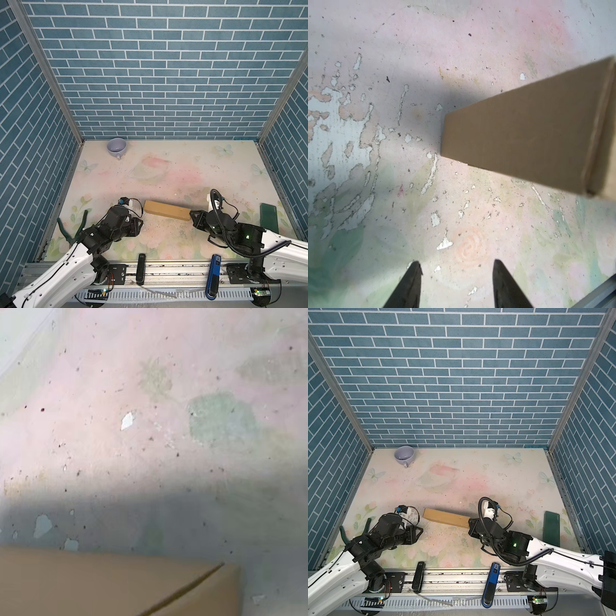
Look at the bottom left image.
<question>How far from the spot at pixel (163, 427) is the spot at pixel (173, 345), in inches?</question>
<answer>~2.2 inches.</answer>
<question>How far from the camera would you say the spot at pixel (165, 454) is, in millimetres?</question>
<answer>~259 millimetres.</answer>
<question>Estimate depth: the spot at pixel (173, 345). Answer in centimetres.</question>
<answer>~28.2 centimetres.</answer>
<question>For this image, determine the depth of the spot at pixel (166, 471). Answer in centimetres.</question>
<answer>~25.4 centimetres.</answer>
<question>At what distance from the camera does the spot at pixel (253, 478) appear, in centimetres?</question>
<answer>~22.9 centimetres.</answer>
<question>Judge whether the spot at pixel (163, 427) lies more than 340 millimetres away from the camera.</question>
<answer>No.</answer>
